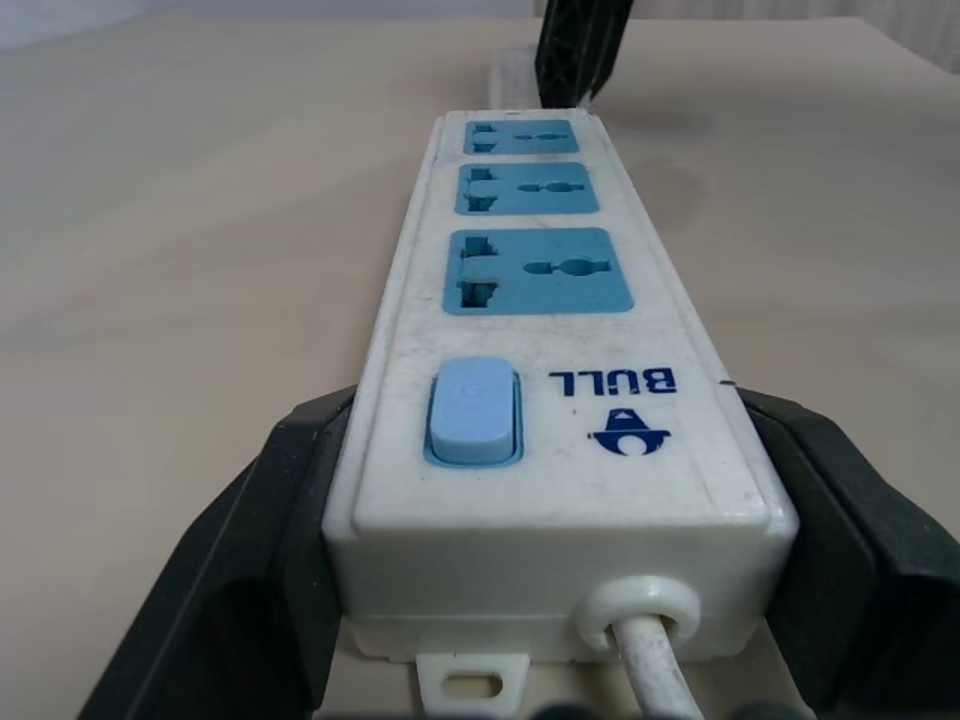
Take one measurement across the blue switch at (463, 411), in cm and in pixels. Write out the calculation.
Real span ≈ 1.2 cm
Edges: (428, 411), (518, 411)
Span in the image = 518 - 428 = 90 px
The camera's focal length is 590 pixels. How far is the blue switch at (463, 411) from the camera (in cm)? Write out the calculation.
Distance from the camera = focal length × real span / span in the image = 590 × 1.2 / 90 = 7.9 cm
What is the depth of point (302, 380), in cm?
13.7
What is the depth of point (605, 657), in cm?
8.5
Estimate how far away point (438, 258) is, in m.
0.117
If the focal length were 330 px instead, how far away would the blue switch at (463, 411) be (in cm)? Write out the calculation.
Distance from the camera = focal length × real span / span in the image = 330 × 1.2 / 90 = 4.4 cm
